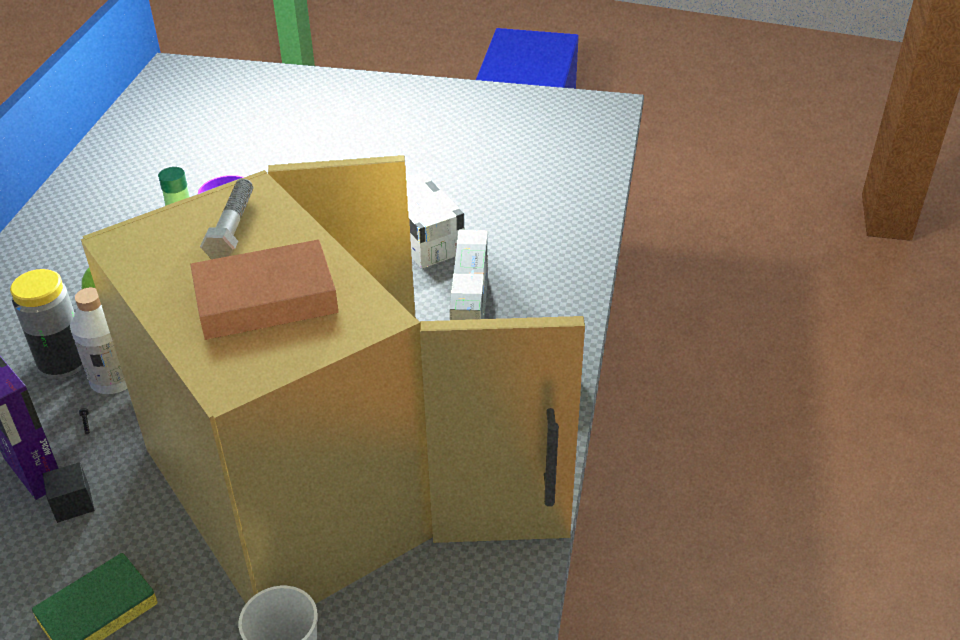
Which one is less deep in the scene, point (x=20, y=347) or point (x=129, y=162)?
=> point (x=20, y=347)
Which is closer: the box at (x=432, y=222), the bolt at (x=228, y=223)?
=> the bolt
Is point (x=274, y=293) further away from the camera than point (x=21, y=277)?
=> no
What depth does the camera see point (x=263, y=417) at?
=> roughly 963 mm
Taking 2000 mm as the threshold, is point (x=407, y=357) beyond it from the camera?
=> no
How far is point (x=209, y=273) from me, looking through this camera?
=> roughly 1030 mm
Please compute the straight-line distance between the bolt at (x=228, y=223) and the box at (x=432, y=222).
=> roughly 496 mm
